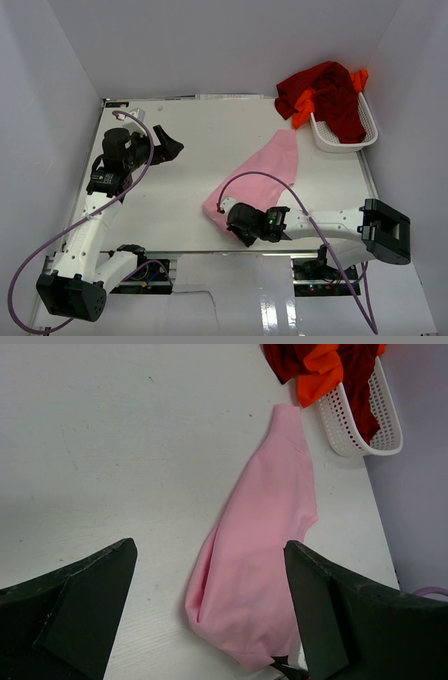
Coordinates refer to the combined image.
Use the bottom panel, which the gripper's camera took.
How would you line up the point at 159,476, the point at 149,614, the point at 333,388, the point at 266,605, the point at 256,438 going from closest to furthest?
1. the point at 149,614
2. the point at 159,476
3. the point at 266,605
4. the point at 256,438
5. the point at 333,388

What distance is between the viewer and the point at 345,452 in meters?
0.666

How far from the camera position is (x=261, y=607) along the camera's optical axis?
458 mm

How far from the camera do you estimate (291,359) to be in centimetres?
63.0

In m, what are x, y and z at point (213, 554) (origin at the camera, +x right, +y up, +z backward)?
(-0.009, -0.062, -0.424)

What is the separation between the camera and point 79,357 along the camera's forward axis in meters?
0.390

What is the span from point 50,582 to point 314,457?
25.20 inches

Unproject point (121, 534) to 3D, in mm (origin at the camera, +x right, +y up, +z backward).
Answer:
(-133, -27, -375)

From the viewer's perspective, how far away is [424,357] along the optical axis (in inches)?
26.61

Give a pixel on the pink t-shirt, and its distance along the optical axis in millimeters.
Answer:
[259,547], 459 millimeters

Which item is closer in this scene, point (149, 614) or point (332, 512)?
point (149, 614)

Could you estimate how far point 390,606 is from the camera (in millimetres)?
60

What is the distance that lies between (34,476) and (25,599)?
0.323 m

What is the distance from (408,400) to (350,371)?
0.170 meters

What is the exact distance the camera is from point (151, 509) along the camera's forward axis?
0.404 m

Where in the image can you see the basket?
[350, 428]

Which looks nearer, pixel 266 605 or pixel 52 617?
pixel 52 617

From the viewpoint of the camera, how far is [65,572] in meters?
0.096

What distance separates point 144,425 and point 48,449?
13.9cm
